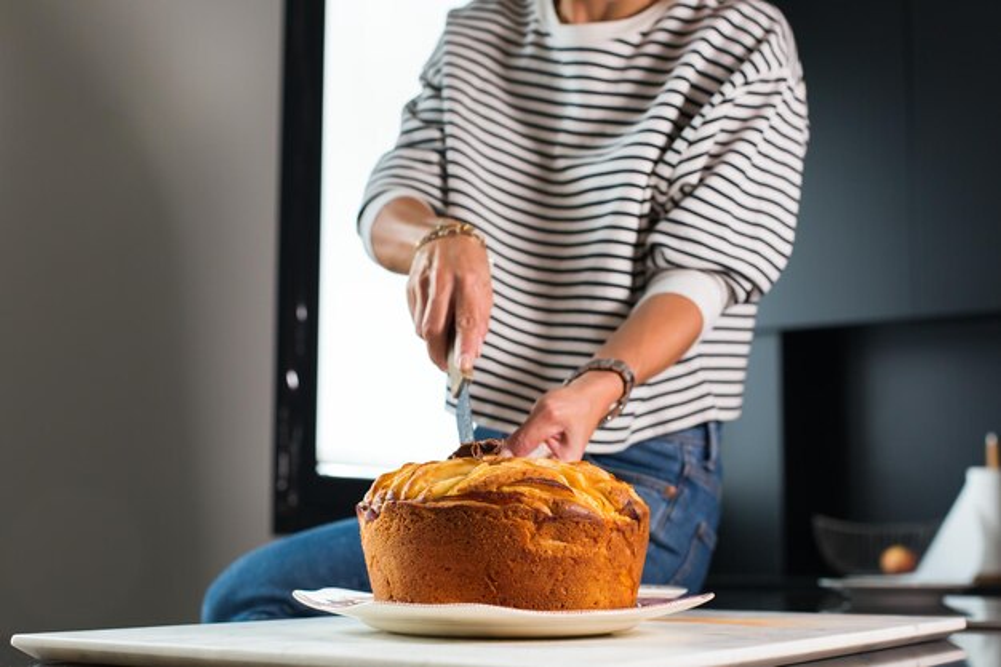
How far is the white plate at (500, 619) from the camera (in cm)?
71.3
